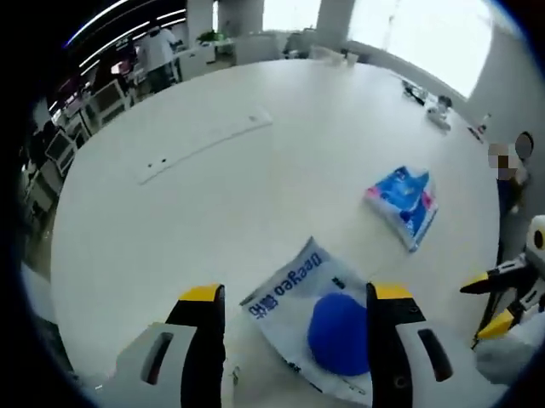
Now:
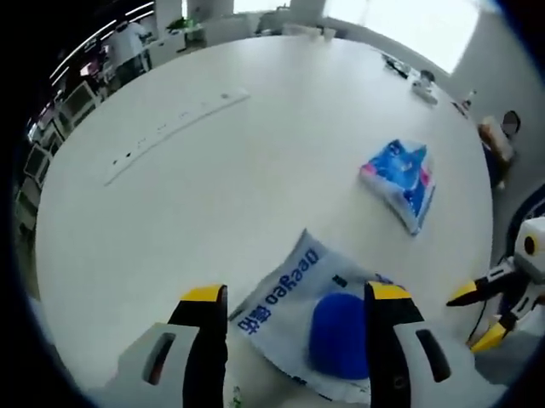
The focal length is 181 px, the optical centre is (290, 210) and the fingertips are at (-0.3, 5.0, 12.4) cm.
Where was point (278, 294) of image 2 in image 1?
[285, 287]
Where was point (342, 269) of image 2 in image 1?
[342, 273]
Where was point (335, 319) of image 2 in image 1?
[334, 317]
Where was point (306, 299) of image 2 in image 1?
[308, 295]
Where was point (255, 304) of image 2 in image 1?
[264, 293]
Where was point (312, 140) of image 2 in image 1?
[327, 164]
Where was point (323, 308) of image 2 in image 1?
[322, 306]
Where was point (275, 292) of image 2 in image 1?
[283, 285]
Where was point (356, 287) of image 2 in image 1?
[353, 291]
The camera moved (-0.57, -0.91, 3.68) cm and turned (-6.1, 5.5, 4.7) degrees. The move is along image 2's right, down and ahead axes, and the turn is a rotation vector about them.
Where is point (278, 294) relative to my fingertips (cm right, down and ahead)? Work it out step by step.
Same point in image 1: (285, 287)
Lens distortion: small
Corrected for the turn = (285, 287) rotated by (6.1, -5.5, -4.7) degrees = (273, 266)
Parallax in y = 266 - 294 = -28 px
Pixels from centre = 266 - 210 = 56 px
Depth = (focal length · move down - pixels from centre · move ahead) / parallax = (181 · (-0.91) - 56 · 3.68) / (-28) = (-164.71 - 206.08) / (-28) = -370.79 / (-28) = 13.2 cm
Right of the camera ≈ -0.9 cm
Down from the camera ≈ 6.7 cm
Offset = (right, down, depth) - fingertips = (-0.9, 6.7, 13.2) - (-0.3, 5.0, 12.4) = (-0.6, 1.7, 0.8) cm
Is that point where the fingertips would close? maybe
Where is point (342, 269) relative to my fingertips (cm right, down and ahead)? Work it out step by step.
Same point in image 1: (342, 273)
Lens distortion: too large to triangulate
Estimated depth ≈ 15.4 cm
Right of the camera ≈ 4.8 cm
Down from the camera ≈ 5.4 cm
Offset = (right, down, depth) - fingertips = (4.8, 5.4, 15.4) - (-0.3, 5.0, 12.4) = (5.1, 0.4, 3.0) cm
Is that point where the fingertips would close? no
